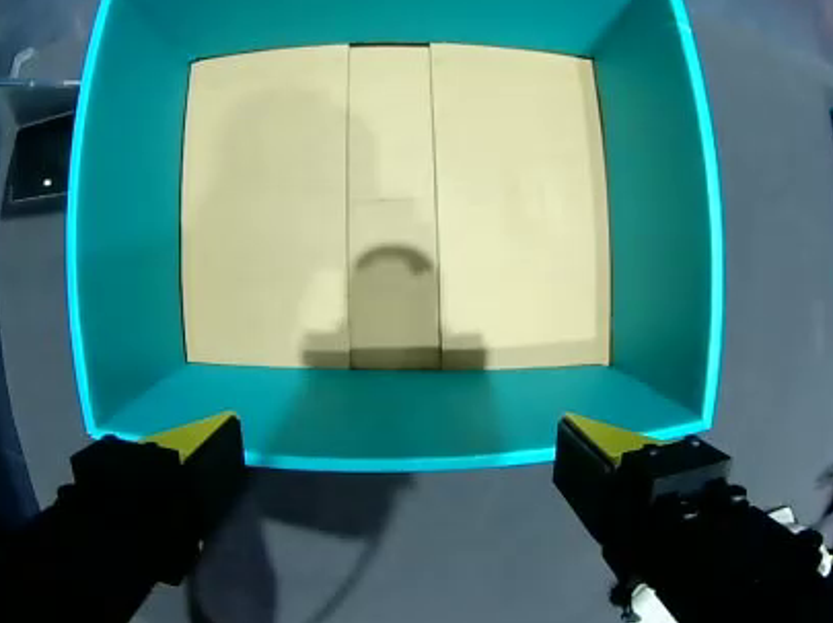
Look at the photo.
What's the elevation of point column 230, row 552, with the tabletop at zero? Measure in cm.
0.0 cm.

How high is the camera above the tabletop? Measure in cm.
33.1 cm.

